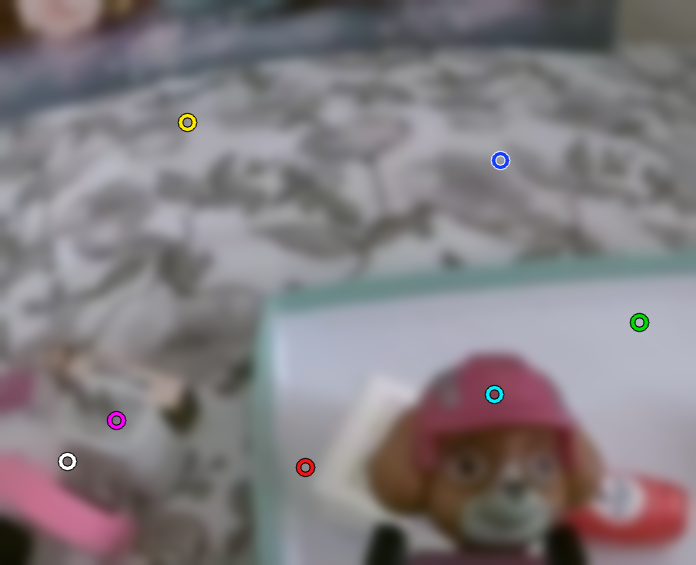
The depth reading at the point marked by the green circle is 252 mm.
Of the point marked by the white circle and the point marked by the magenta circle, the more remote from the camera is the point marked by the white circle.
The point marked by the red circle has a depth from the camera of 223 mm.
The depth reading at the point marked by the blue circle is 340 mm.
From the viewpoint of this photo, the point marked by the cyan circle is 106 mm away.
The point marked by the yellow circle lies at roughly 396 mm from the camera.
